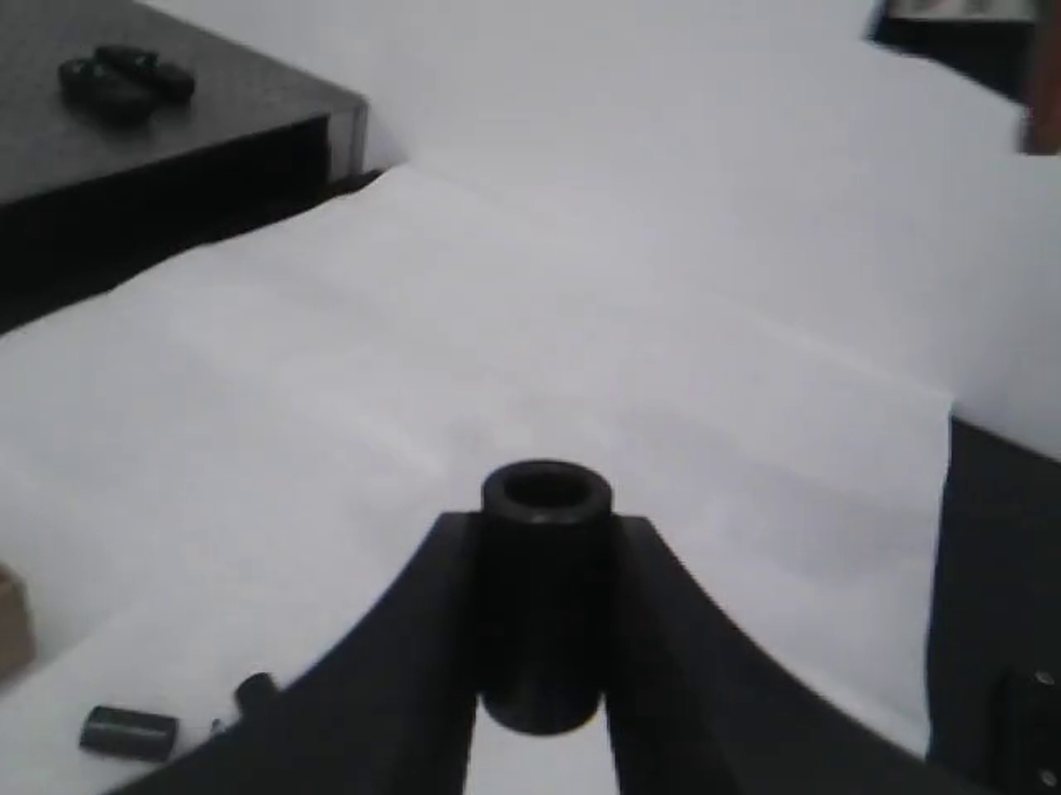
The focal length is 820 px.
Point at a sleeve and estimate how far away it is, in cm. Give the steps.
Location: (544, 638)
Edges: (544, 461), (544, 734)
Size in the image = 734 − 461 = 273 px
Actual size ≈ 3.6 cm
Distance from the camera = focal length × actual size / size in the image = 820 × 3.6 / 273 = 10.8 cm
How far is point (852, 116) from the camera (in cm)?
61.3
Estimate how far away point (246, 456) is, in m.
0.478
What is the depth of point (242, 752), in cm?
6.3
